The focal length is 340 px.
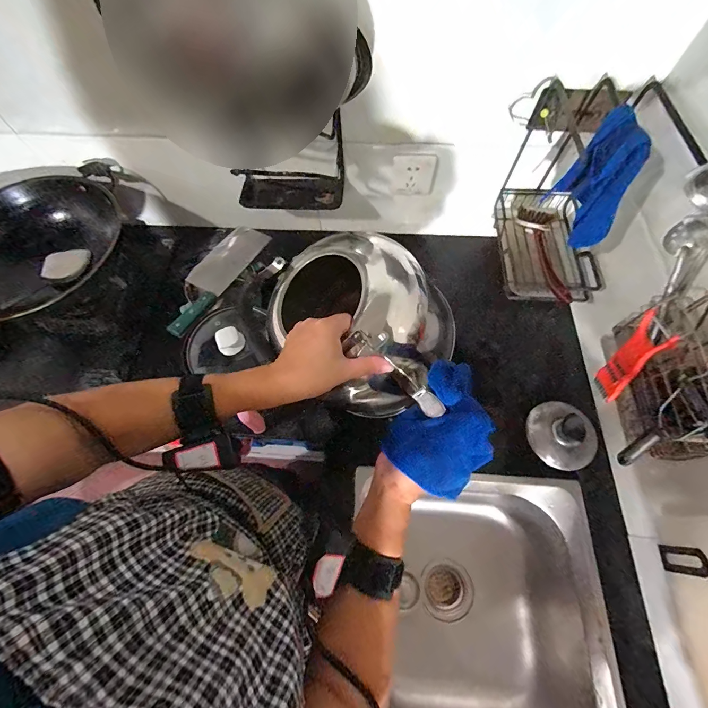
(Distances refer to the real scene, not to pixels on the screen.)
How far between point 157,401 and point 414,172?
0.64 meters

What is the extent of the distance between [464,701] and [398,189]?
0.97m

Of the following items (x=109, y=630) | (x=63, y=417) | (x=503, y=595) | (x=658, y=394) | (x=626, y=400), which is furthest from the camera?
(x=503, y=595)

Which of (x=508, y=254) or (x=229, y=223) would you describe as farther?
(x=229, y=223)

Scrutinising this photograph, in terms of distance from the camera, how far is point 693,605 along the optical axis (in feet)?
1.33

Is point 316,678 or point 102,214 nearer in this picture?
point 316,678

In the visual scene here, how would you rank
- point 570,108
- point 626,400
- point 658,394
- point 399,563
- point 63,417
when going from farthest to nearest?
point 570,108 → point 626,400 → point 658,394 → point 399,563 → point 63,417

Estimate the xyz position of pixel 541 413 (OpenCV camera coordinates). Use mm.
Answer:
(365, 116, 662)

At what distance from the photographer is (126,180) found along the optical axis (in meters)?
0.75

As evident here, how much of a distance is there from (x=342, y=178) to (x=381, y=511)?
0.61 meters

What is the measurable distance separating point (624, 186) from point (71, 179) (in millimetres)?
1016

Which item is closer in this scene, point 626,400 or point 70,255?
point 626,400

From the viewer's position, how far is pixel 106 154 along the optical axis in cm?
70.0

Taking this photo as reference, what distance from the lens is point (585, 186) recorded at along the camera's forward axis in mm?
536

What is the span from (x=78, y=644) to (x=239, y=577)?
10.6 centimetres

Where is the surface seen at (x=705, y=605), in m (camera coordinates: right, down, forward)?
(0.407, 0.291, 0.394)

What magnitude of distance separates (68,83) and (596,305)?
106.2 cm

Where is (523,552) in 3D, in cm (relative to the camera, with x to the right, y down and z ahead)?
(34.0, 39.9, 68.3)

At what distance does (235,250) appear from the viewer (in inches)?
29.36

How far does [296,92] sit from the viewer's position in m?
0.50

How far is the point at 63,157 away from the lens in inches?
28.20

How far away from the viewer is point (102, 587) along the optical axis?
21.2 centimetres

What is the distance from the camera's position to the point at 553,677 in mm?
550
